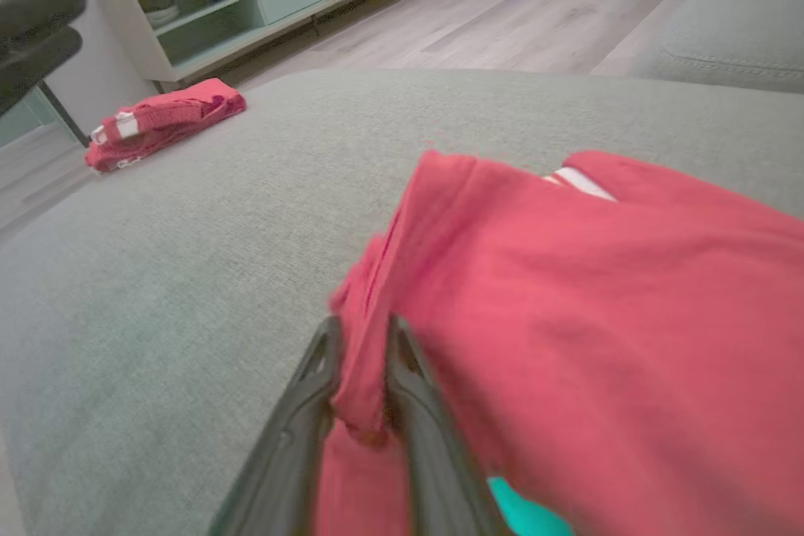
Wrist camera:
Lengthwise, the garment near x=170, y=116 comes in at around 0.180 metres.
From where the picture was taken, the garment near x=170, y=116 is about 0.365 metres away.
